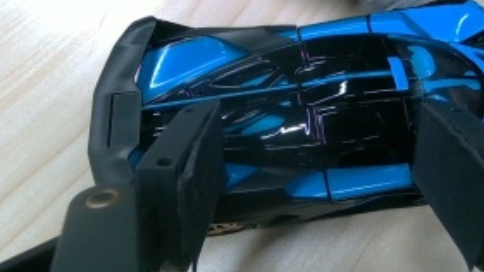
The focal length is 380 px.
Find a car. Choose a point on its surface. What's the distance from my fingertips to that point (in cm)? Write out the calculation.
Where the fingertips would meet: pixel (316, 128), depth ~ 11.4 cm
Car: pixel (321, 86), depth ~ 11.7 cm
Ahead = object depth - fingertip depth = 11.7 - 11.4 = 0.3 cm
Right of the fingertips ~ 0.2 cm
Down from the fingertips ~ -1.3 cm
Total distance = sqrt(ahead**2 + right**2 + down**2) = sqrt(0.3**2 + 0.2**2 + (-1.3)**2) = 1.3 cm
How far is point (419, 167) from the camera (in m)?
0.093
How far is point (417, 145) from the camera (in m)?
0.096
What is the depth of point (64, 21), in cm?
17.0
